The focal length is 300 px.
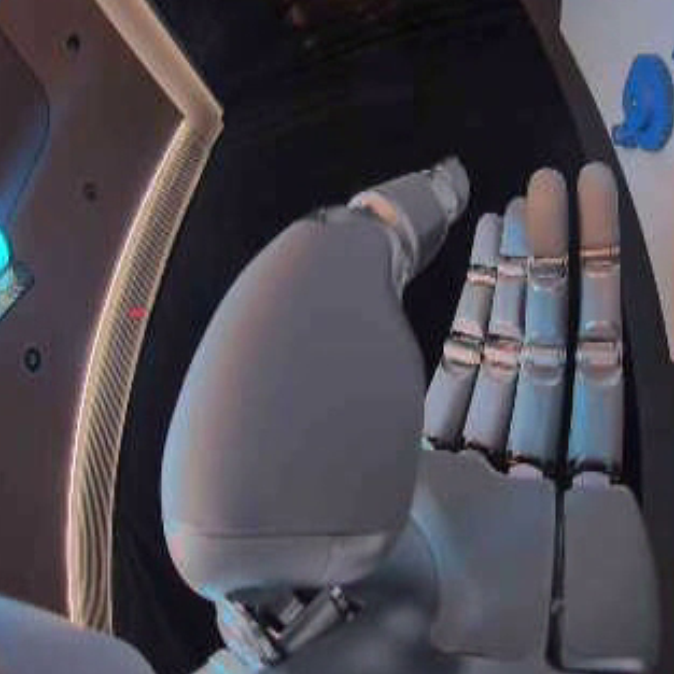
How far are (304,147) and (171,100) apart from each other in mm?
1034

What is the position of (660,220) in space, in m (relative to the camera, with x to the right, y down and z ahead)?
(0.244, -0.062, 0.125)

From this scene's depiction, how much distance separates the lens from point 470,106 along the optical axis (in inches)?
26.78

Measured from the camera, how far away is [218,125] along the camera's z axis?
4.808 ft

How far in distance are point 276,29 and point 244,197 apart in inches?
28.08

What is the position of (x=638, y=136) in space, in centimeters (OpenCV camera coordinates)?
(21.6, -11.1, 11.5)

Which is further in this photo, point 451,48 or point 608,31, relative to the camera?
point 451,48

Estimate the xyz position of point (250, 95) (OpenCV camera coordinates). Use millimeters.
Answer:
(-525, -1029, 1383)

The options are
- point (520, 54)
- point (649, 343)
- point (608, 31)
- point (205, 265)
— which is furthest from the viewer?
point (205, 265)

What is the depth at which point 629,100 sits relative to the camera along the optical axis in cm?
11.0

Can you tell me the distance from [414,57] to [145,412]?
1537mm

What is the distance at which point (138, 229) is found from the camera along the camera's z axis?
3.969 ft

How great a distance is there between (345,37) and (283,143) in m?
0.490

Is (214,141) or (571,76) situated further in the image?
(214,141)

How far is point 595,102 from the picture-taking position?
0.190 m

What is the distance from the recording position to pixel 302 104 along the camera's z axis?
1.089 meters

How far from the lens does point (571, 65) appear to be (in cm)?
22.5

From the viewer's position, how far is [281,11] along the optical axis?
1.011m

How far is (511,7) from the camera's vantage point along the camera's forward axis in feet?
2.127

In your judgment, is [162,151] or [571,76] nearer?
[571,76]

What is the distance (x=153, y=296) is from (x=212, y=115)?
0.885 m

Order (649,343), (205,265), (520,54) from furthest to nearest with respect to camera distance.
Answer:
(205,265)
(520,54)
(649,343)

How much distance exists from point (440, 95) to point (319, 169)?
439 mm
